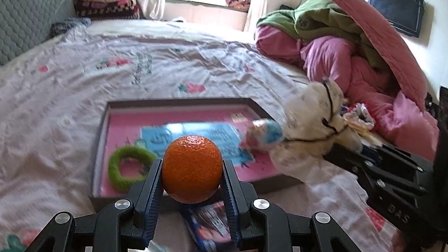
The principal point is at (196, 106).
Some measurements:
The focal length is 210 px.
**Find the dark blue snack packet in the camera frame (x right, y down, z forward) and report its coordinates in meters.**
(0.013, 0.113, 0.186)

**What is the position of the tangerine in meters, measured from the camera along the axes x right, y down, z forward?**
(-0.001, 0.027, 0.101)

